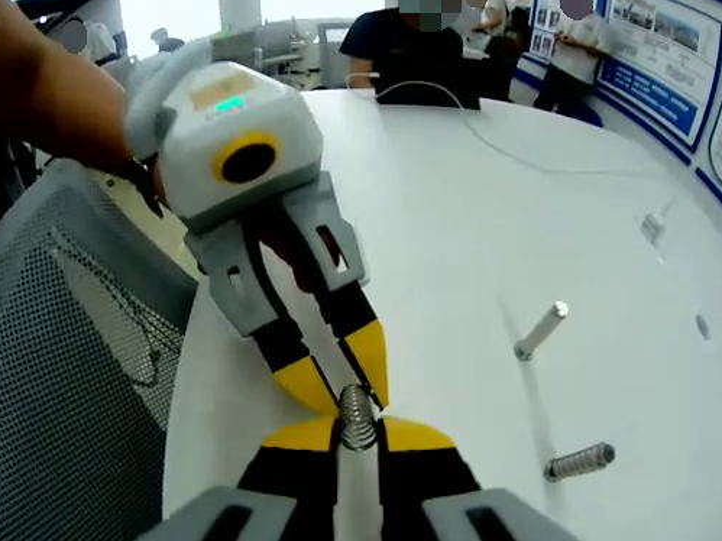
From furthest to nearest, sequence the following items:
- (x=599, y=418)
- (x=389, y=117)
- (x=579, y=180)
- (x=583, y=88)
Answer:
(x=583, y=88), (x=389, y=117), (x=579, y=180), (x=599, y=418)

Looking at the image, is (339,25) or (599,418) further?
(339,25)

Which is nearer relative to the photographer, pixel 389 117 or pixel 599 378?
pixel 599 378

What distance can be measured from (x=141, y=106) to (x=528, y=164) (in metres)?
0.493

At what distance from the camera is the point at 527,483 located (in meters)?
0.138

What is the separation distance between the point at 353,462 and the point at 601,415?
0.192 metres

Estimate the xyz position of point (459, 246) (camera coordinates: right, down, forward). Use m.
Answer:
(0.093, -0.023, 0.278)

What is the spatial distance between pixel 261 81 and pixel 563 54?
9.214 feet

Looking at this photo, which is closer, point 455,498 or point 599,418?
point 455,498

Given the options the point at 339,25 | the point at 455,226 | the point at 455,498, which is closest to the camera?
the point at 455,498

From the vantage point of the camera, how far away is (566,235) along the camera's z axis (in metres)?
0.298

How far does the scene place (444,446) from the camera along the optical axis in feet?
0.252

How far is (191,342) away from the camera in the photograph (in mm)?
205

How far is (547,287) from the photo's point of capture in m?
0.247

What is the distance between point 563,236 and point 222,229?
0.343 m

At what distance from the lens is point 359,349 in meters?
0.149

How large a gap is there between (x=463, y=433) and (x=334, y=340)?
0.357 ft

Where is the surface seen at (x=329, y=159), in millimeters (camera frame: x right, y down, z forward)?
(-42, -147, 385)

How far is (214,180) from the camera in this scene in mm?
108

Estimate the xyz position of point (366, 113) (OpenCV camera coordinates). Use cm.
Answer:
(1.1, -29.1, 51.3)

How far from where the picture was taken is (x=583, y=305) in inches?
9.16

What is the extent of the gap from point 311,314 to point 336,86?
119.6cm

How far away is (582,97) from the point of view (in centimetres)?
192.6
